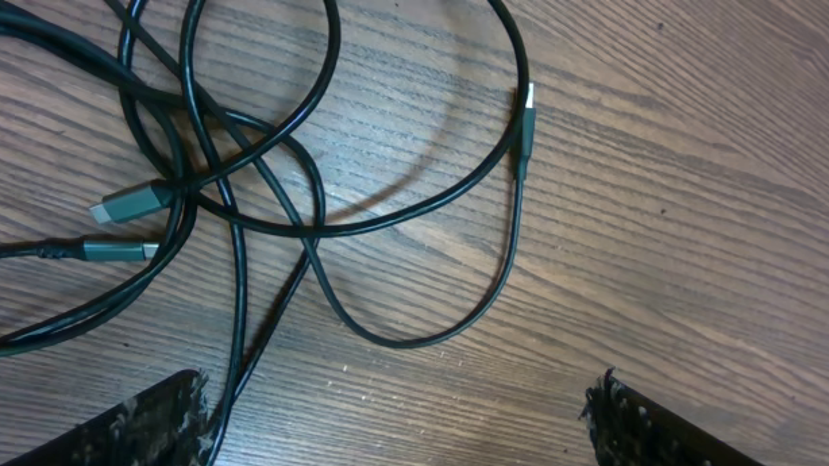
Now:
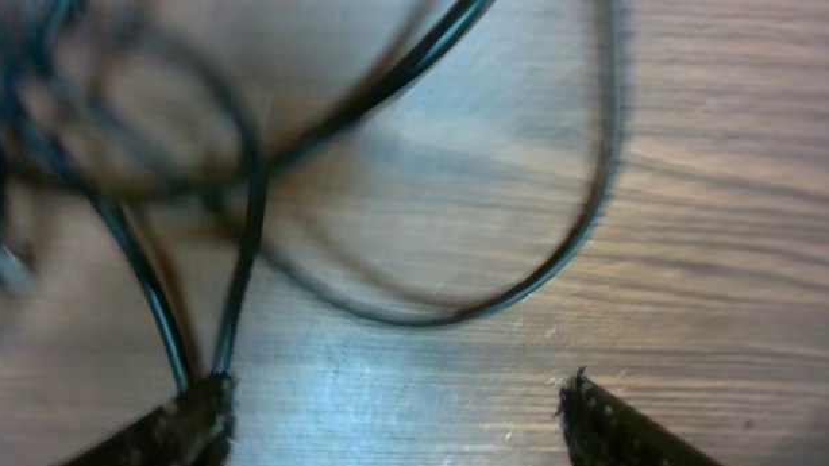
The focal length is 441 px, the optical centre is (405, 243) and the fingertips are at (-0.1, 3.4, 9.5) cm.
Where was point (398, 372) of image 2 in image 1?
[365, 373]
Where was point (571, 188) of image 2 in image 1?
[483, 278]
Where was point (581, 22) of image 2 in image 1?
[499, 191]
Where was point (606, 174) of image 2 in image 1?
[504, 273]
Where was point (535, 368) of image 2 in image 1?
[447, 385]
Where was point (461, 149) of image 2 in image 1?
[429, 244]
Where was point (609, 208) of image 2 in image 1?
[505, 291]
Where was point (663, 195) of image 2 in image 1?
[534, 292]
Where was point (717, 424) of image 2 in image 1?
[548, 447]
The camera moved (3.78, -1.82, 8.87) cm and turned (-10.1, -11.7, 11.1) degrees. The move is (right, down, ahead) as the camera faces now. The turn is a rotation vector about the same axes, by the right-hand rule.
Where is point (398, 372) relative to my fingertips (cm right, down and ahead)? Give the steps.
Same point in image 1: (365, 373)
Lens distortion: small
Without the rotation = (365, 373) rotated by (10.1, 11.7, -11.1) degrees = (473, 289)
Shift in y = 289 - 372 = -83 px
Pixels from centre = 289 - 243 = 46 px
Depth = (focal length * move down - pixels from centre * move ahead) / shift = (441 * (-1.82) - 46 * 8.87) / (-83) = (-802.62 - 408.02) / (-83) = -1210.64 / (-83) = 14.6 cm
Right of the camera = (x - centre x) * depth / focal length = (398 - 405) * 14.6 / 441 = -0.2 cm
Down from the camera = (y - centre y) * depth / focal length = (372 - 243) * 14.6 / 441 = 4.3 cm
Offset = (right, down, depth) - fingertips = (-0.2, 4.3, 14.6) - (-0.1, 3.4, 9.5) = (-0.1, 0.9, 5.1) cm
Is that point where the fingertips would close? no
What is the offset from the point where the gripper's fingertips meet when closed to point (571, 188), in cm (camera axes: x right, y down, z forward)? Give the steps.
Same point in image 1: (483, 278)
Lens distortion: small
Without the rotation = (483, 278) rotated by (10.1, 11.7, -11.1) degrees = (579, 174)
Shift in y = 174 - 188 = -14 px
Pixels from centre = 174 - 243 = -69 px
Depth = (focal length * move down - pixels from centre * move ahead) / shift = (441 * (-1.82) - (-69) * 8.87) / (-14) = (-802.62 - (-612.03)) / (-14) = -190.59 / (-14) = 13.6 cm
Right of the camera = (x - centre x) * depth / focal length = (571 - 405) * 13.6 / 441 = 5.1 cm
Down from the camera = (y - centre y) * depth / focal length = (188 - 243) * 13.6 / 441 = -1.7 cm
Offset = (right, down, depth) - fingertips = (5.1, -1.7, 13.6) - (-0.1, 3.4, 9.5) = (5.2, -5.1, 4.1) cm
Is that point where the fingertips would close? no
